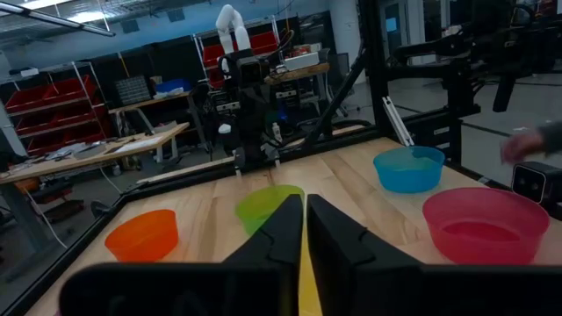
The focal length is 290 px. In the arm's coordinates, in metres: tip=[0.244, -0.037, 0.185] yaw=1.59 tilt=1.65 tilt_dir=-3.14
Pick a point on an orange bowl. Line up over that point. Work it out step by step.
Orange bowl: at (151, 238)
Going straight down, the gripper lands: below the image
Gap right in the image: about -0.262 m
Gap up in the image: about 0.308 m
Image right, in the arm's axes = (cos(yaw), sin(yaw)) = (cos(1.59), sin(1.59)) = (-0.019, 1.000)
Image up, in the arm's axes = (-sin(yaw), cos(yaw)) = (-1.000, -0.019)
Move = gap right * image right + gap up * image up = -0.262 * (-0.019, 1.000) + 0.308 * (-1.000, -0.019) = (-0.303, -0.268) m
Target = tip + move = (0.244, -0.037) + (-0.303, -0.268) = (-0.059, -0.305) m
Distance to move = sqrt((-0.303)^2 + (-0.268)^2) = 0.405 m
Lined up to begin with (within 0.02 m)? 0.405 >= 0.02, so no
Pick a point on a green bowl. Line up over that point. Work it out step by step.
Green bowl: at (256, 207)
Going straight down, the gripper lands: below the image
Gap right in the image: about -0.096 m
Gap up in the image: about 0.379 m
Image right, in the arm's axes = (cos(yaw), sin(yaw)) = (cos(1.59), sin(1.59)) = (-0.019, 1.000)
Image up, in the arm's axes = (-sin(yaw), cos(yaw)) = (-1.000, -0.019)
Move = gap right * image right + gap up * image up = -0.096 * (-0.019, 1.000) + 0.379 * (-1.000, -0.019) = (-0.377, -0.103) m
Target = tip + move = (0.244, -0.037) + (-0.377, -0.103) = (-0.133, -0.140) m
Distance to move = sqrt((-0.377)^2 + (-0.103)^2) = 0.391 m
Lined up to begin with (within 0.02 m)? 0.391 >= 0.02, so no
